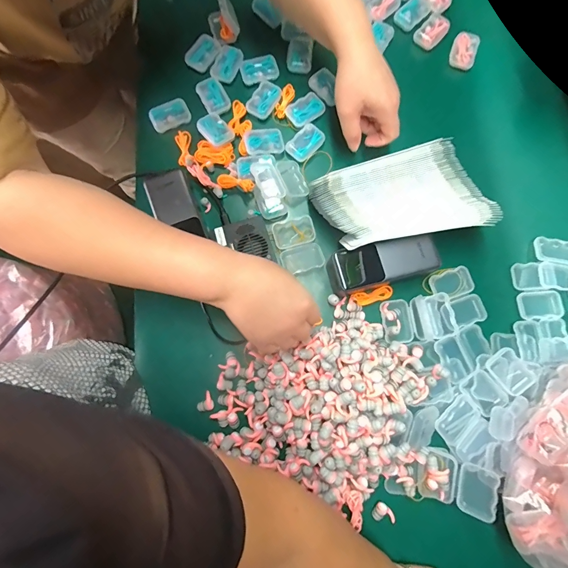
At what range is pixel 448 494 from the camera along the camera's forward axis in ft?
1.24

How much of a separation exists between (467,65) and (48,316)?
0.98 metres

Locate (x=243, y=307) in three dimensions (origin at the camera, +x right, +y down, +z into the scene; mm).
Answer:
(-39, 23, 321)

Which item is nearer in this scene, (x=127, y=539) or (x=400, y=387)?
(x=127, y=539)

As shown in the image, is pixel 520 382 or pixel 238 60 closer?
pixel 520 382

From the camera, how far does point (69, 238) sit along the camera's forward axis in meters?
0.27

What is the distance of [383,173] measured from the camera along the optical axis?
400 mm

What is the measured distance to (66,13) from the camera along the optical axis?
32.2cm

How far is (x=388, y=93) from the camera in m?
0.40

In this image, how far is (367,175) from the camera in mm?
399

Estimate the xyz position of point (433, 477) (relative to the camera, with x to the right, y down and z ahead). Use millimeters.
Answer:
(175, 227, 384)

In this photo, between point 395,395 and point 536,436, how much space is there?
14.8cm

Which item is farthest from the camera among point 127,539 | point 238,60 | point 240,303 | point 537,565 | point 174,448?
point 238,60

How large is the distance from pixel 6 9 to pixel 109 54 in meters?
0.32

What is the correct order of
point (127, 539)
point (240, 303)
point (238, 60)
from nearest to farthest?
point (127, 539), point (240, 303), point (238, 60)

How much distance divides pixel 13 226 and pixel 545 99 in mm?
721

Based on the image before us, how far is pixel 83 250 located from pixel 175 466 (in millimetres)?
202

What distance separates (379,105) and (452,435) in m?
0.41

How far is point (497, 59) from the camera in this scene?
0.53 meters

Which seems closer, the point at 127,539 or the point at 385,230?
the point at 127,539

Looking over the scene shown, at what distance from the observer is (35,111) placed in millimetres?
534

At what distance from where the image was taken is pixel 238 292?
315 mm

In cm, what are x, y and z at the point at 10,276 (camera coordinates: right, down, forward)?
(-64.8, -1.8, 77.8)
